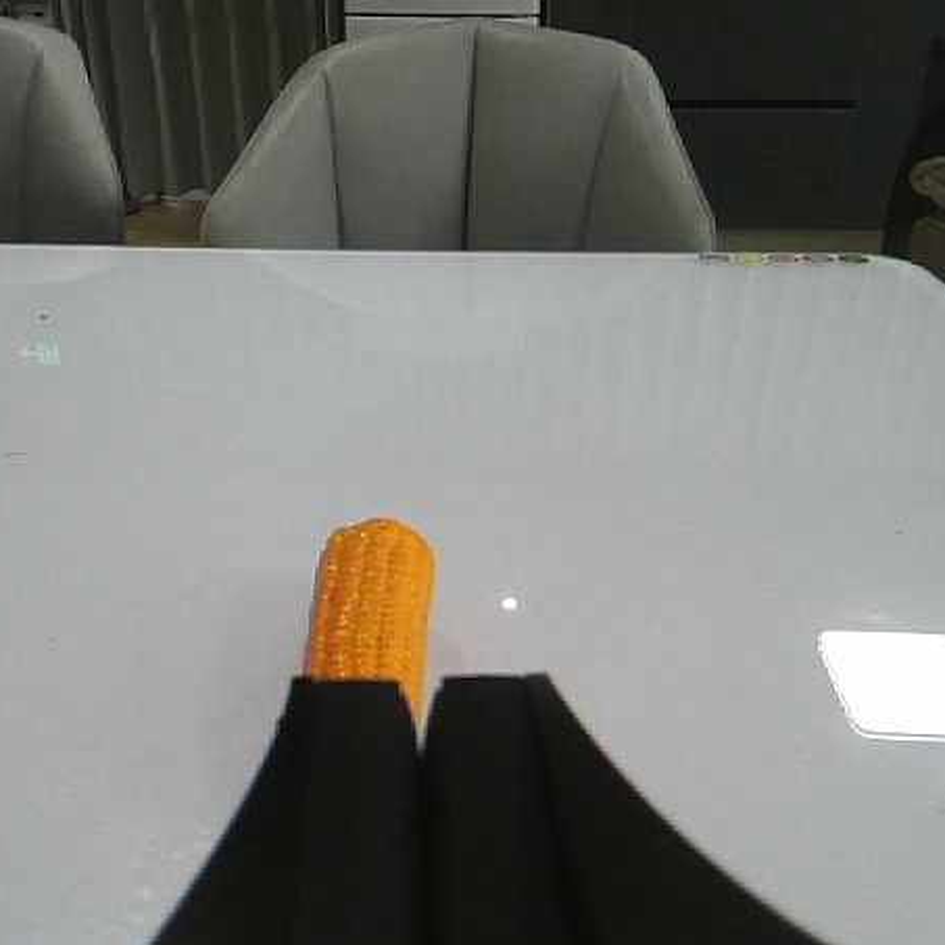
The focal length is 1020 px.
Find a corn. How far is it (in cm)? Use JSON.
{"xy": [370, 603], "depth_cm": 35.9}
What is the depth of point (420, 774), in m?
0.098
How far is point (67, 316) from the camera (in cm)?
74.1
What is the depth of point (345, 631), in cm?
34.9
